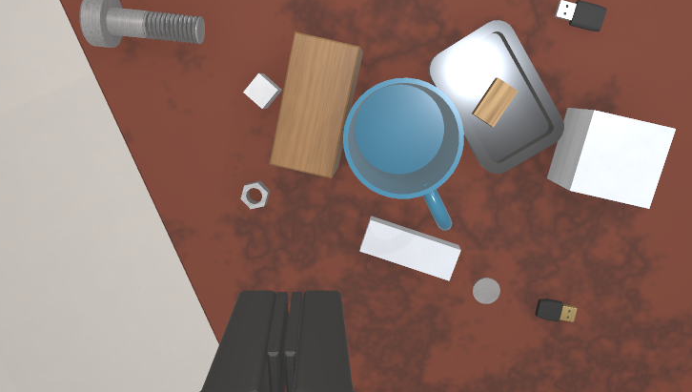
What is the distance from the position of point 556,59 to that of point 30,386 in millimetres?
1537

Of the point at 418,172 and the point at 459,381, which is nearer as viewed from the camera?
the point at 418,172

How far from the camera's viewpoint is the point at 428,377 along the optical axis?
1.567 feet

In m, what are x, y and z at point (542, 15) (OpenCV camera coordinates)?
(0.146, -0.133, 0.420)

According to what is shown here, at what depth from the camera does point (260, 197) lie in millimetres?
459

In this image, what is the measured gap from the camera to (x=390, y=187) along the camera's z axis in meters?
0.378

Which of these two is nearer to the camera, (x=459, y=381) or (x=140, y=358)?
(x=459, y=381)

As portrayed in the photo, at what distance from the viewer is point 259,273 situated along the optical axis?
0.471m

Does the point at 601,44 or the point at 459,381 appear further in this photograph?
the point at 459,381

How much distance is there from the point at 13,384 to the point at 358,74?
1.462 m

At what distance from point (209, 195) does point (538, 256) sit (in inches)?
10.58

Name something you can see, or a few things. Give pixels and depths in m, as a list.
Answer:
- cube (262, 91): 0.425 m
- nut (249, 200): 0.452 m
- mug (405, 141): 0.439 m
- tray (473, 79): 0.429 m
- block (315, 105): 0.381 m

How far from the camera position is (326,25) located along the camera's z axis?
431 millimetres

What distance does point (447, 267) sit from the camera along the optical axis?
44.4cm

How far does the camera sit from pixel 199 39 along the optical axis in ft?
1.372

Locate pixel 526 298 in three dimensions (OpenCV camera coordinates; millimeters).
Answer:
(147, 83, 460)

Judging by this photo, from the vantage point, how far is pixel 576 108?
43.0 cm

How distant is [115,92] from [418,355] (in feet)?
1.061
